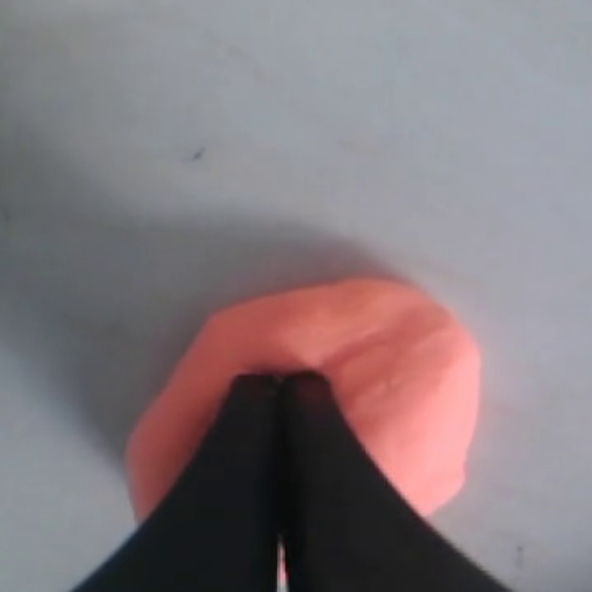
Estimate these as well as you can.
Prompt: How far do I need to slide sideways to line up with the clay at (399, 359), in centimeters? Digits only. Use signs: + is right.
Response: 1.6

